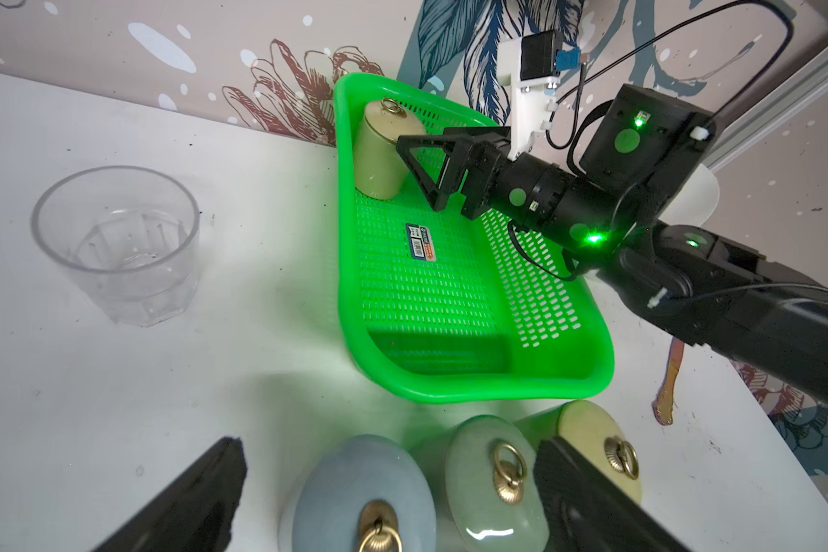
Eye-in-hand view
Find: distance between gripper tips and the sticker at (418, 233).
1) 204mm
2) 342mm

2)

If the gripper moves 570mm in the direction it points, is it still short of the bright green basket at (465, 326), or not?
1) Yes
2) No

2)

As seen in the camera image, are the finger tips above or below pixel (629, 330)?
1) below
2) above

1)

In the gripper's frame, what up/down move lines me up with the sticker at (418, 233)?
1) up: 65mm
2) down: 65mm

2)

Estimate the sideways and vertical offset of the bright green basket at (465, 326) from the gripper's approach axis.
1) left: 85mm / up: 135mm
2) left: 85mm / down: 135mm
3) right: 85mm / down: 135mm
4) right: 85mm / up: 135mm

3)

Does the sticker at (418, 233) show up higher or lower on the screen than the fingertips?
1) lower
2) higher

2)

